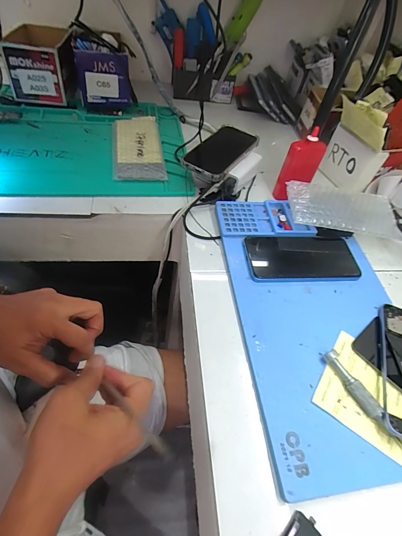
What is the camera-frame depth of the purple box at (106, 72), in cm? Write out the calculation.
Edges: (101, 37), (112, 114)
Actual size across the line of sight ≈ 15.8 cm
Size in pixels = √((112 - 101)² + (114 - 37)²) = 78 px
Focal length ≈ 300 px
Distance = focal length × actual size / size in pixels = 300 × 15.8 / 78 = 60.8 cm
